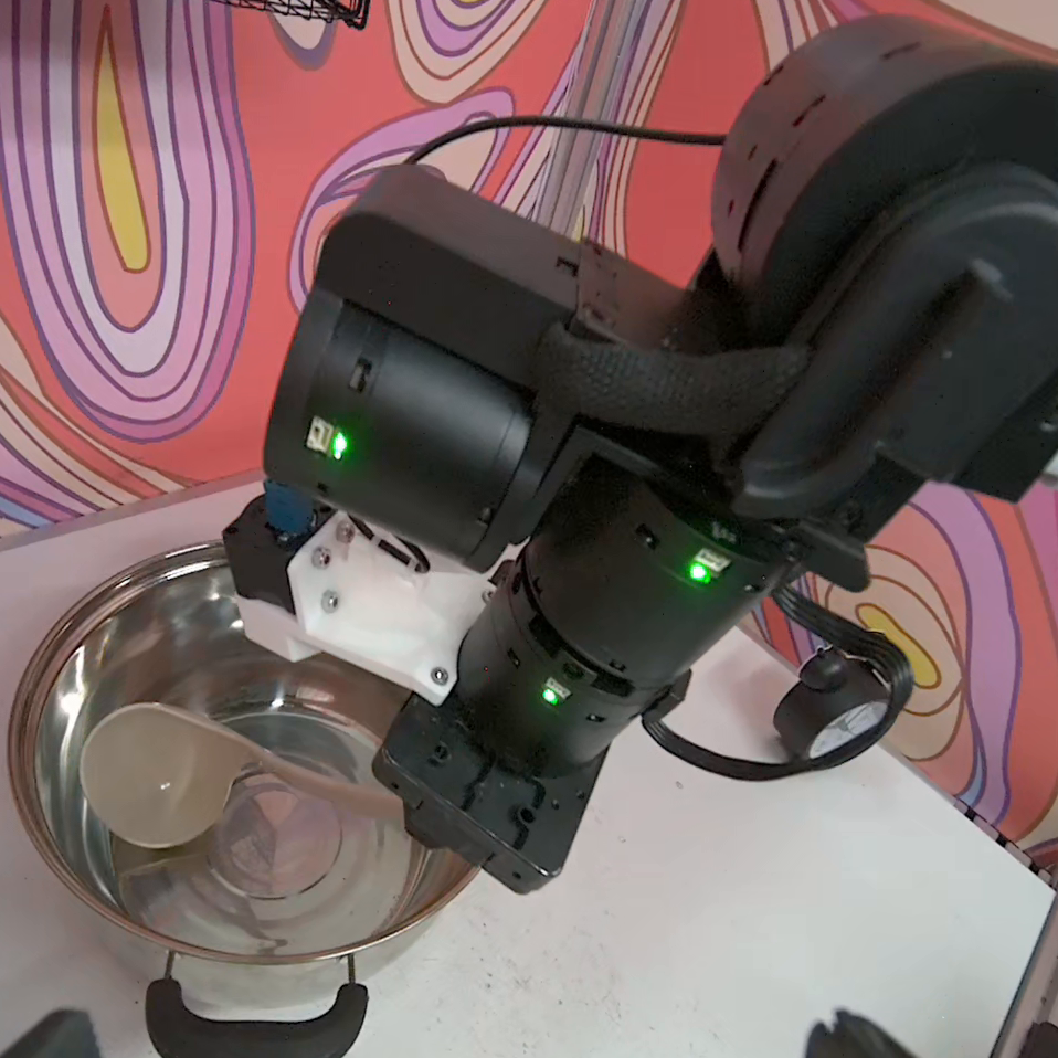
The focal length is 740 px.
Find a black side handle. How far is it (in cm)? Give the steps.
Pixel: (250, 1053)
Endpoints: (145, 1020), (361, 1023)
Size in the image = sqrt((361 - 145)**2 + (1023 - 1020)**2) = 216 px
Physical size ~ 8.2 cm
Distance from the camera = focal length * physical size / size in the image = 740 * 8.2 / 216 = 28.1 cm
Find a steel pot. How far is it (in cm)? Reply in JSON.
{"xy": [287, 906], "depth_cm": 44.3}
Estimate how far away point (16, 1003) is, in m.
0.38
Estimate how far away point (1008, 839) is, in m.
0.66
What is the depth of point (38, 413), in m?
0.58
